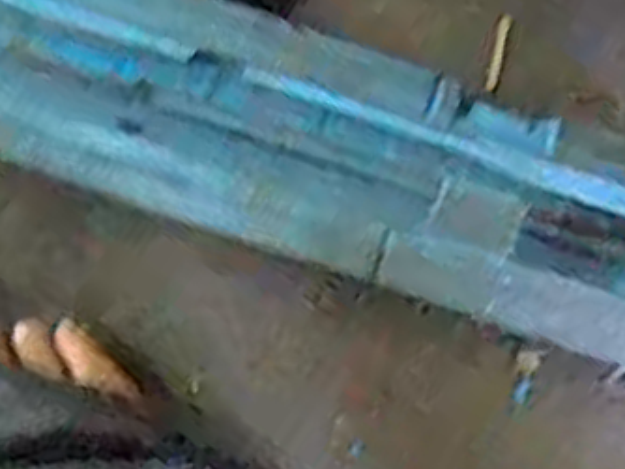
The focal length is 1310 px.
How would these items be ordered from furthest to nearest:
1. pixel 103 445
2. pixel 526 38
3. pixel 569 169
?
pixel 526 38
pixel 569 169
pixel 103 445

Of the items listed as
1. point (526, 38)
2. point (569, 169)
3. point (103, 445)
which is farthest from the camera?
point (526, 38)

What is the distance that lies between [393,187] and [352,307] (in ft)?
0.26

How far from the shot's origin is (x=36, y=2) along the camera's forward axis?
1.969 feet

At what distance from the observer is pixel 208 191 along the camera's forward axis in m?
0.60

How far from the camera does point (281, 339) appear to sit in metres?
0.65

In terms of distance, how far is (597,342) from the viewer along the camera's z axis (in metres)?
0.59

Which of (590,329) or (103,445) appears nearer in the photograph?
(103,445)

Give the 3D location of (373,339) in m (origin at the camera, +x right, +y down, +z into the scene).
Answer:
(0.030, 0.052, 0.647)

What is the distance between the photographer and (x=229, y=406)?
0.64m

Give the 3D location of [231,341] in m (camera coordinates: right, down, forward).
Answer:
(-0.040, 0.053, 0.644)

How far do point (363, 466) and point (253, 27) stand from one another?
215mm

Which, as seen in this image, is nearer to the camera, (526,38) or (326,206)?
(326,206)

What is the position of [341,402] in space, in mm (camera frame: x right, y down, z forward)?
(14, 82, 639)

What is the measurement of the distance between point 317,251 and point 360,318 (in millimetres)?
62

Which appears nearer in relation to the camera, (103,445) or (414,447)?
(103,445)

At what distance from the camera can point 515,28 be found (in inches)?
26.88

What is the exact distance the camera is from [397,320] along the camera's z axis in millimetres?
649

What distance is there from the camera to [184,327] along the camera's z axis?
0.64 metres

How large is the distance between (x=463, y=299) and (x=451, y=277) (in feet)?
0.04

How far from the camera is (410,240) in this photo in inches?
23.50

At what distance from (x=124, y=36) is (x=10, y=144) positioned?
0.07 meters

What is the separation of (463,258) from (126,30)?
18.4cm
